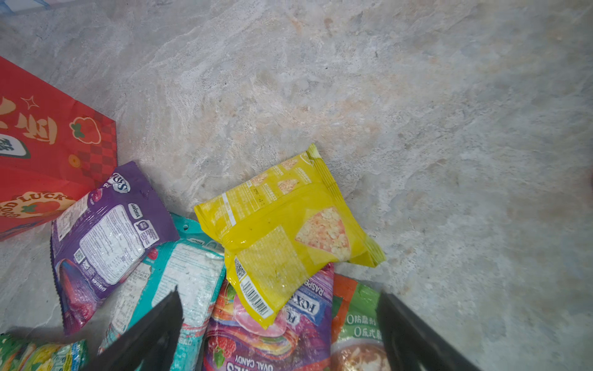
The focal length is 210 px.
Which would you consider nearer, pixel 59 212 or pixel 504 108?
pixel 504 108

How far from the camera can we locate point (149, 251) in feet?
0.699

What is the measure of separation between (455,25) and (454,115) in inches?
4.23

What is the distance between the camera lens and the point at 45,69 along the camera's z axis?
37.6 cm

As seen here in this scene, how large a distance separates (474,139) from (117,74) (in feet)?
1.612

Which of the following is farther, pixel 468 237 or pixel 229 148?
pixel 229 148

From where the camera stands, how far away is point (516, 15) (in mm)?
230

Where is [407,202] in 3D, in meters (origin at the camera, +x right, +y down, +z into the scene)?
(0.128, 0.016, 0.209)

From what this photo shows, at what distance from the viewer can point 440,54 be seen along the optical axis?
237mm

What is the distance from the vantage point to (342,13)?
0.276 metres

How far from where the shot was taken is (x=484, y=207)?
195 mm

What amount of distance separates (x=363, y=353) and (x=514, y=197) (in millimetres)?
191

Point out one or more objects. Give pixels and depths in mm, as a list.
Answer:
- yellow plastic packet (282, 231): 165 mm

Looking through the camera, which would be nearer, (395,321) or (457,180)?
(395,321)

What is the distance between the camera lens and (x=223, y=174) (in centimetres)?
25.7

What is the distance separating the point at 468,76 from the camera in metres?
0.225

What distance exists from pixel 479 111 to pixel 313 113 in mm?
171

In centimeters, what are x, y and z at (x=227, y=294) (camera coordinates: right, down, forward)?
(-5.0, 9.5, 19.5)
